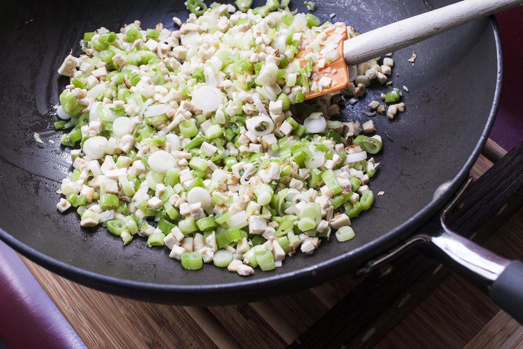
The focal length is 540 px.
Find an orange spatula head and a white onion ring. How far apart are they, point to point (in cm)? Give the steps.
Orange spatula head: pixel (329, 68), depth ~ 36.8 cm
White onion ring: pixel (208, 98), depth ~ 37.1 cm
Gap across the image ~ 8.5 cm
Depth gap = 37.1 - 36.8 = 0.3 cm
Total distance = sqrt(gap across the image**2 + depth gap**2) = sqrt(8.5**2 + 0.3**2) = 8.5 cm
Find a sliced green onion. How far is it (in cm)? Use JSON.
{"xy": [368, 144], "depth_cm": 36.7}
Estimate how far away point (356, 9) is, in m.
0.418
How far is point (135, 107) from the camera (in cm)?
37.5
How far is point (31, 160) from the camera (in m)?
0.359
